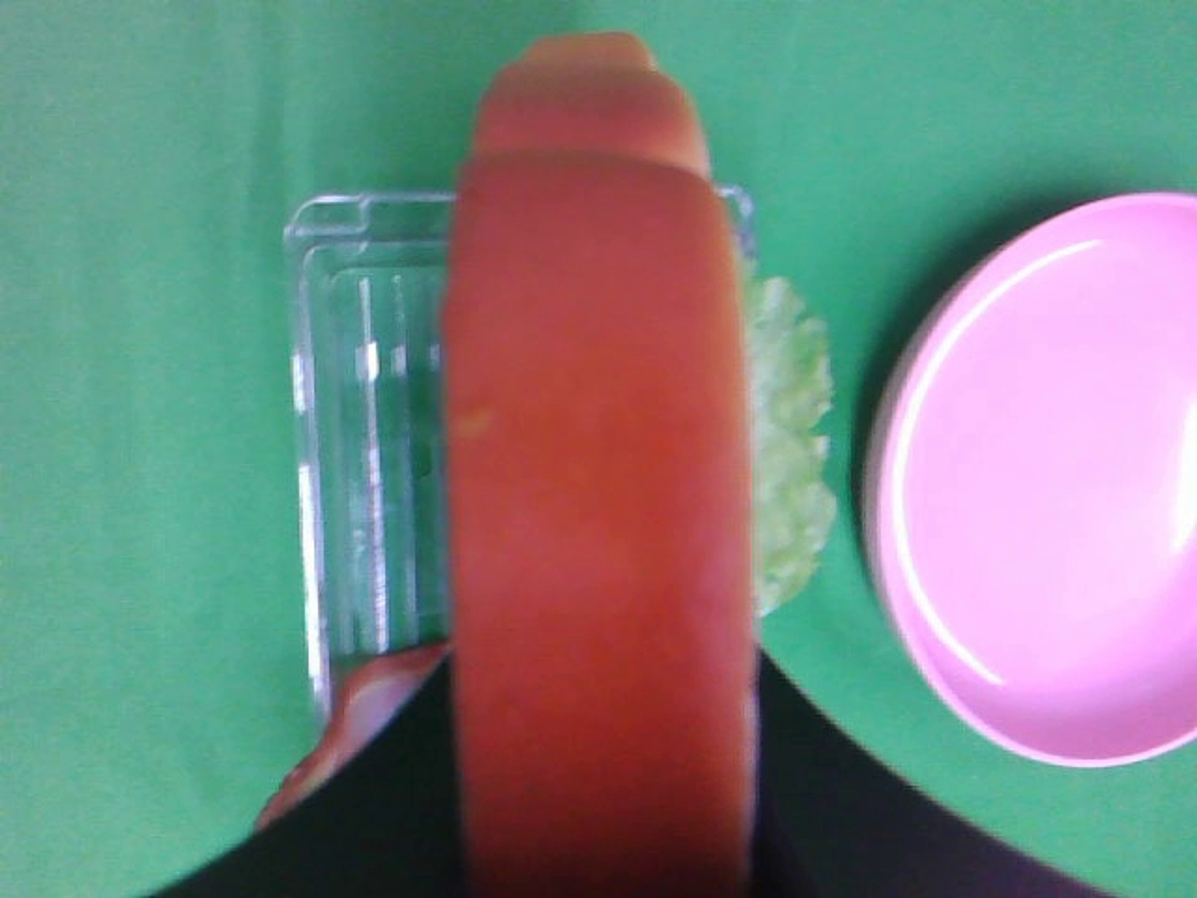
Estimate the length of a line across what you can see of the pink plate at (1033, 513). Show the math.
Real size ~ 19.0 cm
Edges: (1031, 231), (1031, 756)
Size in the image = 756 - 231 = 525 px
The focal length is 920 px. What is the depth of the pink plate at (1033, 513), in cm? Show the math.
Depth = focal length * real size / size in the image = 920 * 19.0 / 525 = 33.3 cm
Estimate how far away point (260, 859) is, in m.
0.063
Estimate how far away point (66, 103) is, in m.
0.275
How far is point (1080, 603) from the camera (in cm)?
37.0
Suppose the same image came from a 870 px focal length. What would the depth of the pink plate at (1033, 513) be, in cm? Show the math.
Depth = focal length * real size / size in the image = 870 * 19.0 / 525 = 31.5 cm
